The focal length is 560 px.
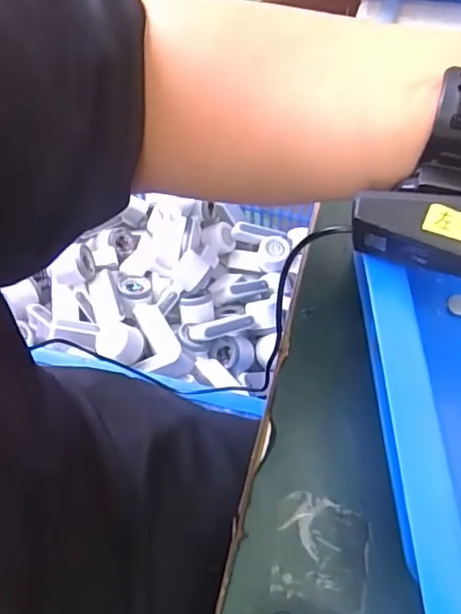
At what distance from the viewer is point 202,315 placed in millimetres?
936

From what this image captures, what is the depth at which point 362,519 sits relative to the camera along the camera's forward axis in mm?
297

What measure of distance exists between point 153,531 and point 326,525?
225mm

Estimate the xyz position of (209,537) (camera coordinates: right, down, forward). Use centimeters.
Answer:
(-1.8, 19.4, 47.6)

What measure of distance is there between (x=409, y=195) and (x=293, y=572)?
7.64 inches

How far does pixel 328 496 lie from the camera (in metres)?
0.303

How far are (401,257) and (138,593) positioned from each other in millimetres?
331

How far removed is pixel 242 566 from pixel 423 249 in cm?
18.2

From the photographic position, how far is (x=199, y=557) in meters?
0.473

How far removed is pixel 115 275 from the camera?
933 millimetres

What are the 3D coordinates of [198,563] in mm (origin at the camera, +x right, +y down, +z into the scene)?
(-26, 215, 473)

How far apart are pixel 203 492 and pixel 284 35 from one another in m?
0.357

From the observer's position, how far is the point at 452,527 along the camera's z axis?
0.291 meters

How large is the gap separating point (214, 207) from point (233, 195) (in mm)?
752

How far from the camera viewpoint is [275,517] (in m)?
0.300

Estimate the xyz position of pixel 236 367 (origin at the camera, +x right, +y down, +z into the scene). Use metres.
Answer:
(0.010, 0.097, 0.895)

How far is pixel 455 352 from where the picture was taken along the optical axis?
1.088 ft

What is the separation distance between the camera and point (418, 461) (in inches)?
11.83
